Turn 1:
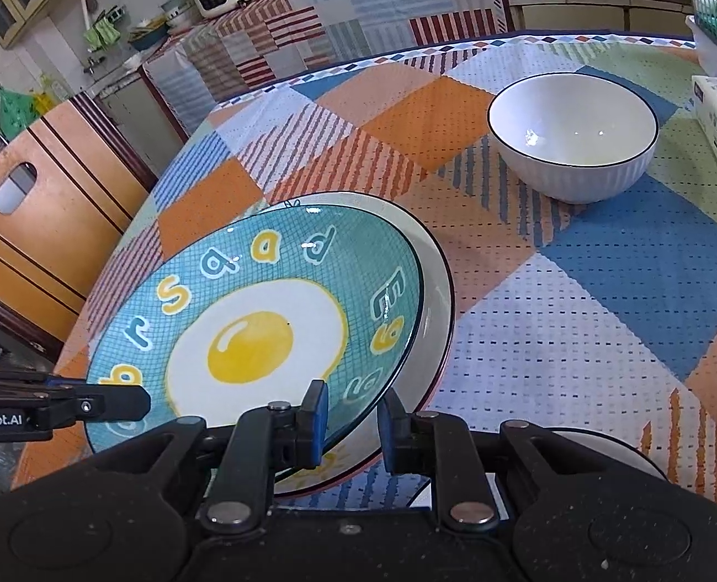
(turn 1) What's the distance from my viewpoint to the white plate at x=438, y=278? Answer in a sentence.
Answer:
The depth is 19.1 cm.
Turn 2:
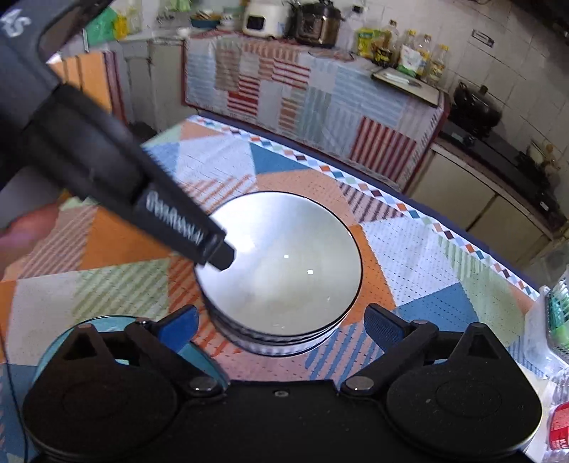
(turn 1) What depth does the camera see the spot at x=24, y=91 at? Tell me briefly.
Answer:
About 155.8 cm from the camera.
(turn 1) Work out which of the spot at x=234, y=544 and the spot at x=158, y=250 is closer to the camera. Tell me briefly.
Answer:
Closer: the spot at x=234, y=544
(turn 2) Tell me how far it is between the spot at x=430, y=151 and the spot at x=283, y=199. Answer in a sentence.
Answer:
It comes to 98.7 cm.
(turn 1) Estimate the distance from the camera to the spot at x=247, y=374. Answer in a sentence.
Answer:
It's roughly 19.9 cm from the lens.
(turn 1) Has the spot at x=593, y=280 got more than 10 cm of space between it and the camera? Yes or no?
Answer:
Yes
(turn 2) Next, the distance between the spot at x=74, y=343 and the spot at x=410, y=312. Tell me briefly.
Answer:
~30.9 cm
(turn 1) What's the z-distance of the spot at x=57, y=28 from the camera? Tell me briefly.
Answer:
Somewhere near 153.1 cm.
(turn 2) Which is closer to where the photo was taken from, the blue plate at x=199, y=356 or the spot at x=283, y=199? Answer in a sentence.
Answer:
The blue plate at x=199, y=356 is nearer.
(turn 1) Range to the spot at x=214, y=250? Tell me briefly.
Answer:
Looks like 24.6 cm.
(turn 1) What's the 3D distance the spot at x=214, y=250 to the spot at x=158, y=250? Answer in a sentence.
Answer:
I'd say 21.9 cm.
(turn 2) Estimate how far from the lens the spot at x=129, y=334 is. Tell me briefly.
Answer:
Looks like 7.4 cm.
